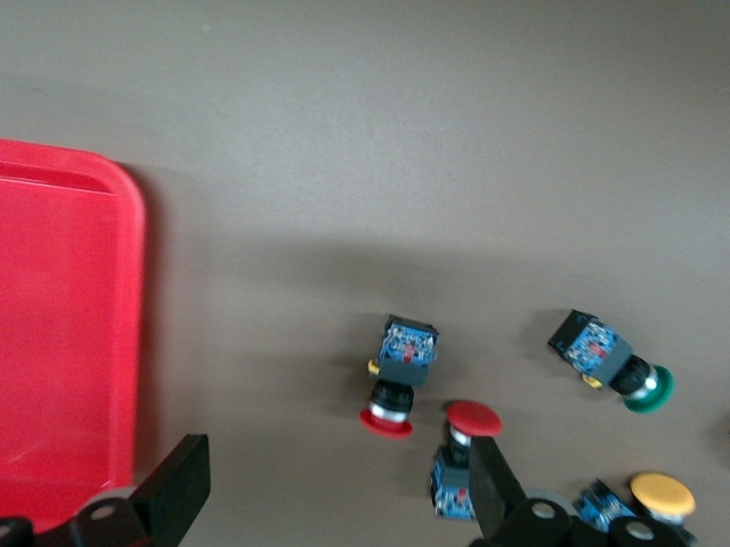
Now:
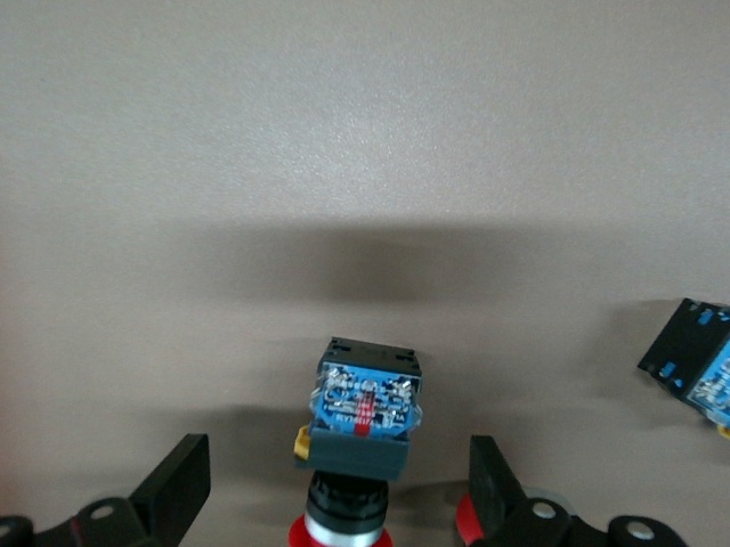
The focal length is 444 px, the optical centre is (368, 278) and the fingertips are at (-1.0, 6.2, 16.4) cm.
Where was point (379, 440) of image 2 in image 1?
[414, 365]
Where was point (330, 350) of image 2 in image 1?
[391, 319]
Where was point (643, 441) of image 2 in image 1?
[547, 384]
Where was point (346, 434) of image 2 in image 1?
[399, 361]
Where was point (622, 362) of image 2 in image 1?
[539, 340]
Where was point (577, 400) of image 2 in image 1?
[514, 358]
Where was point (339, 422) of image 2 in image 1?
[396, 355]
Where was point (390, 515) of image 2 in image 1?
[412, 411]
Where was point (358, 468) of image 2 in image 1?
[403, 379]
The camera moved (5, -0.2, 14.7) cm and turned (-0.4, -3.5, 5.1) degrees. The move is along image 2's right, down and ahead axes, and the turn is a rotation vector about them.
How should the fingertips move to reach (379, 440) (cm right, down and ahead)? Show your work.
Match in image 1: (414, 365)
Lens distortion: small
Corrected for the turn = (414, 365) rotated by (0.4, 3.5, -5.1) degrees = (449, 357)
Shift in y = 357 - 440 = -83 px
Pixels from centre = 357 - 278 = 79 px
Depth = (focal length · move down - pixels from centre · move ahead) / shift = (444 · (-0.2) - 79 · 14.7) / (-83) = (-88.8 - 1161.3) / (-83) = -1250.1 / (-83) = 15.1 cm
Right of the camera = (x - centre x) · depth / focal length = (379 - 368) · 15.1 / 444 = 0.4 cm
Down from the camera = (y - centre y) · depth / focal length = (440 - 278) · 15.1 / 444 = 5.5 cm
From the fingertips = (right, down, depth) - fingertips = (0.4, 5.5, 15.1) - (-1.0, 6.2, 16.4) = (1.4, -0.7, -1.3) cm
Between the fingers? yes
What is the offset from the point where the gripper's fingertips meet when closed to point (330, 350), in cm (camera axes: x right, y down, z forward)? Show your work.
Match in image 1: (391, 319)
Lens distortion: small
Corrected for the turn = (391, 319) rotated by (0.4, 3.5, -5.1) degrees = (422, 313)
Shift in x = 422 - 330 = 92 px
Pixels from centre = 422 - 368 = 54 px
Depth = (focal length · move right - pixels from centre · move ahead) / shift = (444 · 5 - 54 · 14.7) / 92 = (2220 - 793.8) / 92 = 1426.2 / 92 = 15.5 cm
Right of the camera = (x - centre x) · depth / focal length = (330 - 368) · 15.5 / 444 = -1.3 cm
Down from the camera = (y - centre y) · depth / focal length = (350 - 278) · 15.5 / 444 = 2.5 cm
From the fingertips = (right, down, depth) - fingertips = (-1.3, 2.5, 15.5) - (-1.0, 6.2, 16.4) = (-0.3, -3.7, -0.9) cm
Between the fingers? no
